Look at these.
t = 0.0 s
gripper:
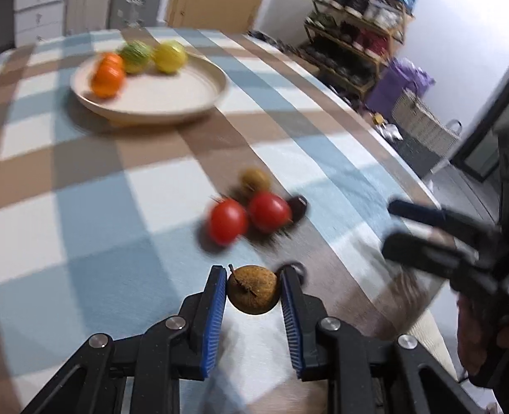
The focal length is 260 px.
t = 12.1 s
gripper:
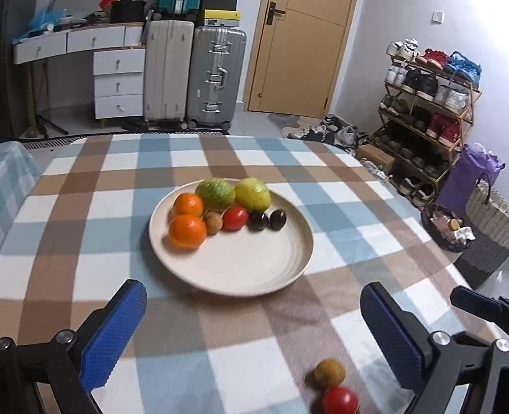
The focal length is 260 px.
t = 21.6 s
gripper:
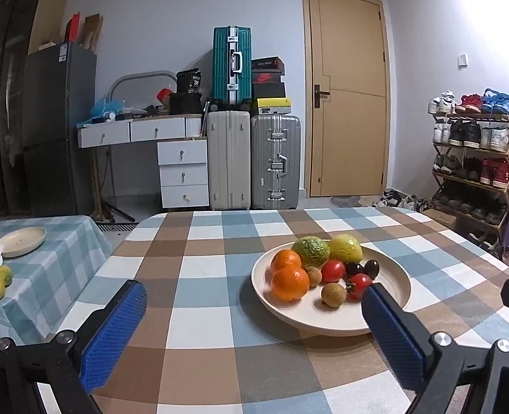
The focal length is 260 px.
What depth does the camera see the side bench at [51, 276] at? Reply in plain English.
Estimated at 18.8 inches.
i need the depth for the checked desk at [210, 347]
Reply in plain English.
Somewhere near 8.2 inches.
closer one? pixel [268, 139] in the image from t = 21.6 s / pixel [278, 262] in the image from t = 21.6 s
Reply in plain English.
Pixel [278, 262] in the image from t = 21.6 s is the nearer one.
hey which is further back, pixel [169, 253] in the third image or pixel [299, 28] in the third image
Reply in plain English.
Pixel [299, 28] in the third image.
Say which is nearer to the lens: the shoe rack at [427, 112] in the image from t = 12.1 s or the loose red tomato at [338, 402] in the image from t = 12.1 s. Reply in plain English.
The loose red tomato, by the look of it.
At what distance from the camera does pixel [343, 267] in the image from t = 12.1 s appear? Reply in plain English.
Estimated at 12.0 inches.
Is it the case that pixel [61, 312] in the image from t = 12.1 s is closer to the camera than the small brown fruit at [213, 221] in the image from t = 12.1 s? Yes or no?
Yes.
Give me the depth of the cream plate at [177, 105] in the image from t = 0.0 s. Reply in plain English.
10.6 inches or so.
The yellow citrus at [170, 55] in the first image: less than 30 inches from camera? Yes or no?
Yes.
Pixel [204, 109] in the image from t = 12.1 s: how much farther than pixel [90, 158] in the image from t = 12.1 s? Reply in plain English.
Looks like 48.2 inches.
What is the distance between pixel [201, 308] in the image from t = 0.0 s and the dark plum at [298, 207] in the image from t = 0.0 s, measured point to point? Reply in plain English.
Roughly 5.2 inches.
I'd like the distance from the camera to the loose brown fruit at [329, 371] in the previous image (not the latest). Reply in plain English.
Maybe 6.8 inches.
